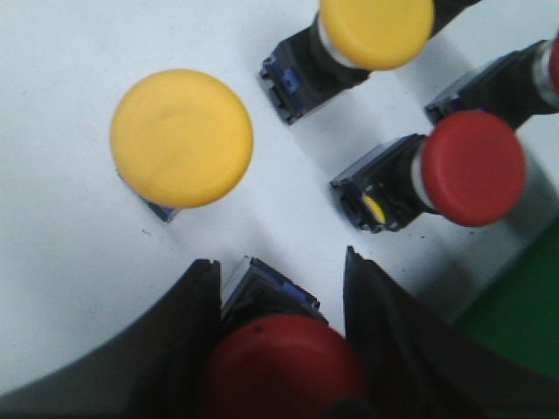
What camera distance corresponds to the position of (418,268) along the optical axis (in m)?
0.218

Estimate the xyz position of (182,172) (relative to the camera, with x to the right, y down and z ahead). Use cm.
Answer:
(-2.6, -0.5, 11.6)

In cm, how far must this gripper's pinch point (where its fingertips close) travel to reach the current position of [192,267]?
2.7

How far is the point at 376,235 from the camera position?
0.214 m

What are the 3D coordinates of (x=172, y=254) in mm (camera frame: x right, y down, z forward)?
(-47, 27, 187)

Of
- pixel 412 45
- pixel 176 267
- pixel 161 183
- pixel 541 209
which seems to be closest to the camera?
pixel 161 183

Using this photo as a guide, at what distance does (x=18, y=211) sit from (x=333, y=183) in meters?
0.134

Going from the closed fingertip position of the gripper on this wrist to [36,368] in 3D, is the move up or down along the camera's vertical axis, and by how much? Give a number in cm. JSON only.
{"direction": "down", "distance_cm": 3.6}

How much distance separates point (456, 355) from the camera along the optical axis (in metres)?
0.068

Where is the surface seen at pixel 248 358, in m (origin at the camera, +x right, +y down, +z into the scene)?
(-0.007, 0.035, 0.091)

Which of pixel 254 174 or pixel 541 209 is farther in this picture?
pixel 541 209

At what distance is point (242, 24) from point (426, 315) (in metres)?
0.165

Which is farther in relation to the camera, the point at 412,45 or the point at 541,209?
the point at 541,209

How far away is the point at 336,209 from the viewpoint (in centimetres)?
20.9

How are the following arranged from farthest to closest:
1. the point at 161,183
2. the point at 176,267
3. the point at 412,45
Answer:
the point at 176,267, the point at 412,45, the point at 161,183

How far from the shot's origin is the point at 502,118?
7.56 inches

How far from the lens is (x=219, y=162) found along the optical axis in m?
0.119

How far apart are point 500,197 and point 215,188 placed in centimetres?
9.4

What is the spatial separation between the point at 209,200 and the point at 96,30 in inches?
4.49

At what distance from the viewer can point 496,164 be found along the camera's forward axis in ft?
0.469

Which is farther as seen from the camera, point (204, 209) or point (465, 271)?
point (465, 271)

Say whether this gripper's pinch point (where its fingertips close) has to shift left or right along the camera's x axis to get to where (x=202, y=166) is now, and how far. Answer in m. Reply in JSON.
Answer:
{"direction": "left", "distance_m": 0.021}

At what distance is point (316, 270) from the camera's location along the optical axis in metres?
0.204

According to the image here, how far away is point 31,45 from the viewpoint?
0.179 m

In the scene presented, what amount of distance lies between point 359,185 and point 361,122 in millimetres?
51

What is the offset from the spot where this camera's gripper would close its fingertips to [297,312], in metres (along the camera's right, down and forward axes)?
(0.006, 0.003, 0.014)

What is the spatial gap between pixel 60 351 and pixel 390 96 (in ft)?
0.621
